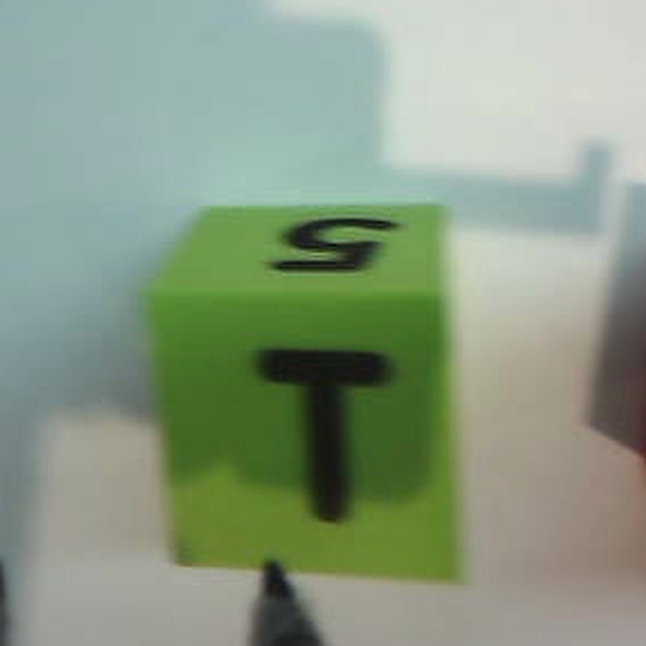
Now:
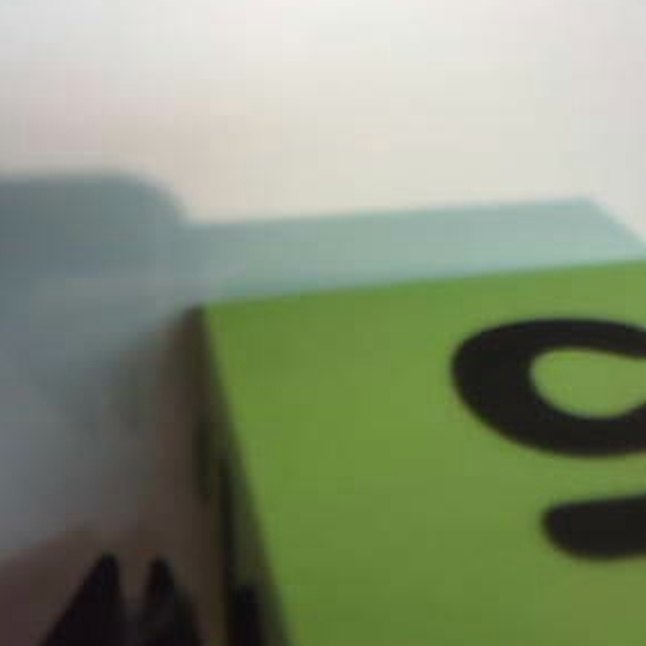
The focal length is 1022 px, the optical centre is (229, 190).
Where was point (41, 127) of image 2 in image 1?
[237, 120]
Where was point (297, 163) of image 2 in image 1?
[360, 148]
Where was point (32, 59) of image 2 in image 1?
[236, 87]
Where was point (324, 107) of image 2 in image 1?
[374, 120]
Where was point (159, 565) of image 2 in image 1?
on the gripper
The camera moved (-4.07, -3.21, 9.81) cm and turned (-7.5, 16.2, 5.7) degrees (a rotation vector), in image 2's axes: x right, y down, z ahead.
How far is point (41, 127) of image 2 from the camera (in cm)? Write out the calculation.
Match in image 1: (237, 120)
Lens distortion: small
With the camera's turn undone = (237, 120) rotated by (7.5, -16.2, -5.7) degrees = (-76, -8)
Parallax in y = -8 − 127 = -135 px
Pixels from centre = -8 − 190 = -198 px
Depth = (focal length × move down − pixels from centre × move ahead) / parallax = (1022 × (-3.21) − (-198) × 9.81) / (-135) = (-3280.62 − (-1942.38)) / (-135) = -1338.24 / (-135) = 9.9 cm
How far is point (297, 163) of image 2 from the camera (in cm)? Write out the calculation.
Match in image 1: (360, 148)
Lens distortion: small
With the camera's turn undone = (360, 148) rotated by (7.5, -16.2, -5.7) degrees = (57, 13)
Parallax in x = 57 − 297 = -240 px
Pixels from centre = 57 − 229 = -172 px
Depth = (focal length × move right − pixels from centre × move ahead) / parallax = (1022 × (-4.07) − (-172) × 9.81) / (-240) = (-4159.54 − (-1687.32)) / (-240) = -2472.22 / (-240) = 10.3 cm
